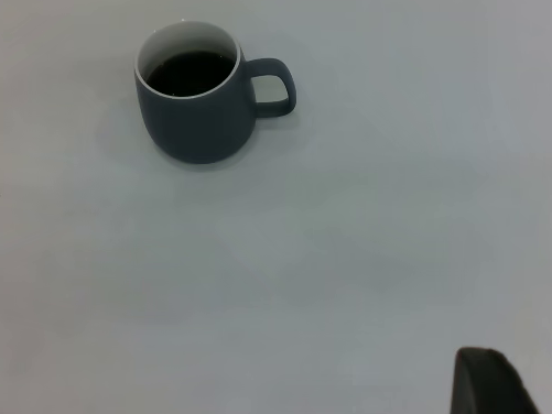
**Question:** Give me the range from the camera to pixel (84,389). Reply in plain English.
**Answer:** Depth: 47.8 cm.

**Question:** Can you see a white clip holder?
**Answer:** no

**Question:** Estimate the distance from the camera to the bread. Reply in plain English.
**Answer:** I can't find the bread in this picture.

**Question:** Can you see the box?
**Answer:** no

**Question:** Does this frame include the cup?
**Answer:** yes

